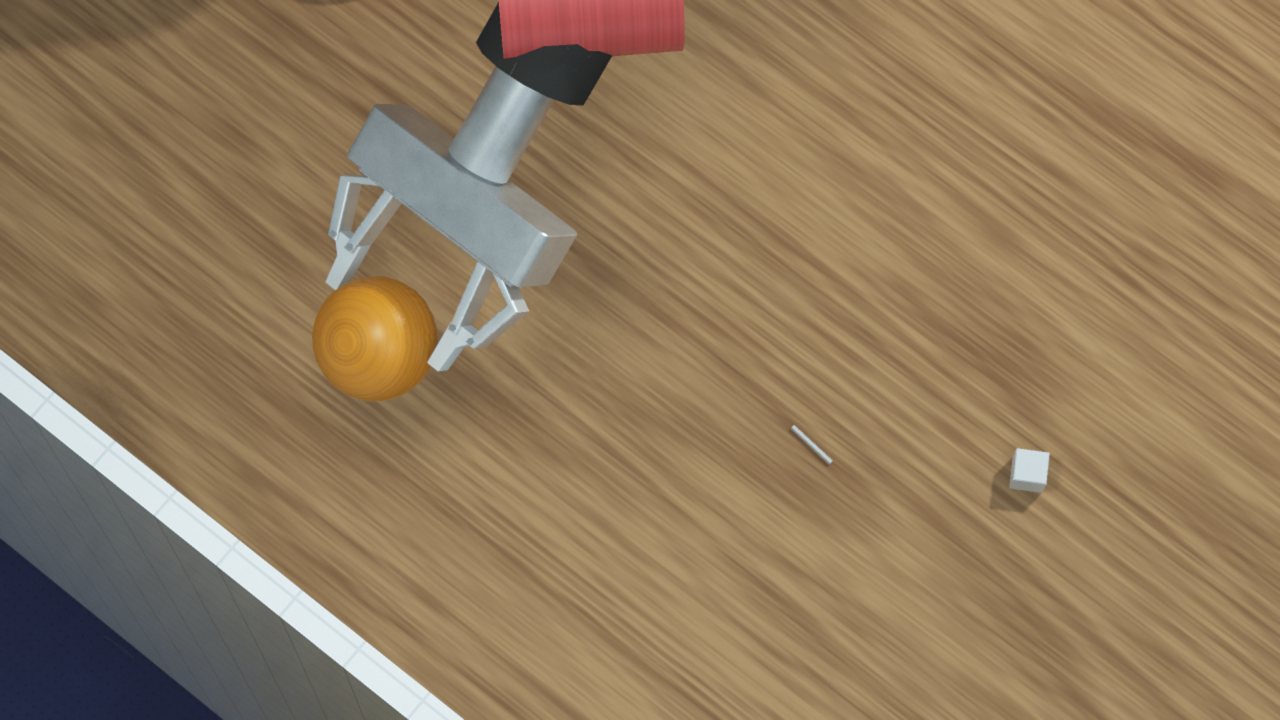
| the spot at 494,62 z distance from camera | 1.84 metres. |
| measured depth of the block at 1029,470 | 2.11 metres. |
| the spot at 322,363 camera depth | 1.92 metres. |
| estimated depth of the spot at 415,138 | 1.89 metres. |
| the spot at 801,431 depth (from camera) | 2.14 metres. |
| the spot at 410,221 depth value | 2.19 metres. |
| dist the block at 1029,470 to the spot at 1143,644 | 0.14 metres. |
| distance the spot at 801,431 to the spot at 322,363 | 0.39 metres. |
